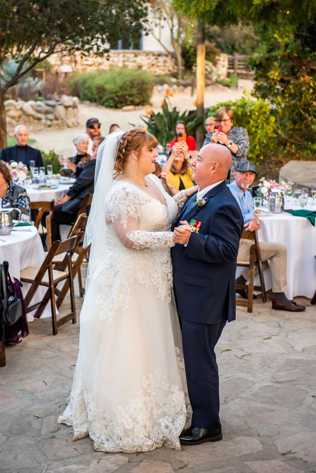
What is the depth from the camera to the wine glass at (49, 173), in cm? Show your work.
Edge pixels: (49, 164), (49, 184)
Physical size parallel to the image plane ≈ 32.0 cm
Size in pixels = 184 - 164 = 20 px
Focal length ≈ 490 px
Depth = focal length * physical size / size in pixels = 490 * 32.0 / 20 = 784.0 cm
